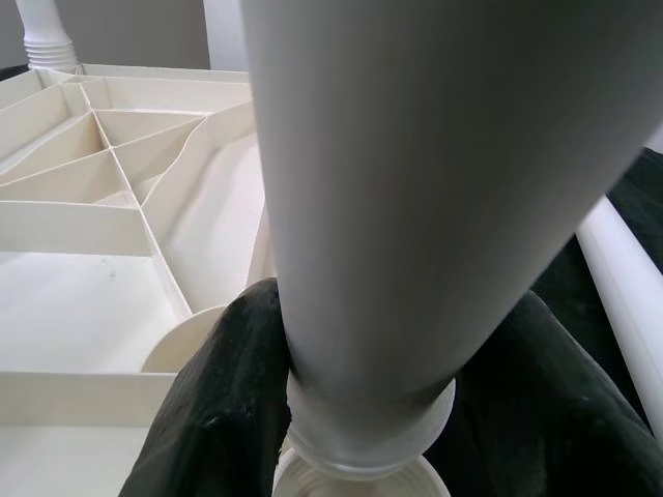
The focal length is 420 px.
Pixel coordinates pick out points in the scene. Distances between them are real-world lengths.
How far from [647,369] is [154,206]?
30.5 cm

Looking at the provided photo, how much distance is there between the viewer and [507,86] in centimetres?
3.9

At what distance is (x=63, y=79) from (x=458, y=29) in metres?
0.57

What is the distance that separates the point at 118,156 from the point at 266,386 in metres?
0.34

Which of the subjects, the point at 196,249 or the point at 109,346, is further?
the point at 196,249

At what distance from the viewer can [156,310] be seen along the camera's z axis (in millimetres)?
228

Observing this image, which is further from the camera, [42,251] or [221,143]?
[221,143]

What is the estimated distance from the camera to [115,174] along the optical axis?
32.9cm

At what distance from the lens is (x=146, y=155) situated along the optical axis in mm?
365

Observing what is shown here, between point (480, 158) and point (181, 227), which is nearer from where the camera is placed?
point (480, 158)

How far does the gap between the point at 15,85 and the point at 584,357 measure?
0.56m

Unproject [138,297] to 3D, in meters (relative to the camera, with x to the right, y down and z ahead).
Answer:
(-0.110, 0.030, 0.236)

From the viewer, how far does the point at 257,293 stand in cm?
7.3

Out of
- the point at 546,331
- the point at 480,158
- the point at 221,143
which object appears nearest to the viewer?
the point at 480,158

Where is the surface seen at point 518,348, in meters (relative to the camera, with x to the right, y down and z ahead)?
(0.028, 0.016, 0.063)

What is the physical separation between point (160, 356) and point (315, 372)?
5.35 inches

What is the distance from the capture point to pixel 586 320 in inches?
9.64

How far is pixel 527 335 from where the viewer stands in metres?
0.06

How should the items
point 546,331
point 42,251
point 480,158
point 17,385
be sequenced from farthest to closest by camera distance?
point 42,251 > point 17,385 > point 546,331 > point 480,158

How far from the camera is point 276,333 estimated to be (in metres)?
0.07

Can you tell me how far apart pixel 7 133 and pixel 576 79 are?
0.46 metres

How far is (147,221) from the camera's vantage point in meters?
0.28

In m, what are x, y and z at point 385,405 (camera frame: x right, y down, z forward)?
(0.009, 0.027, 0.069)
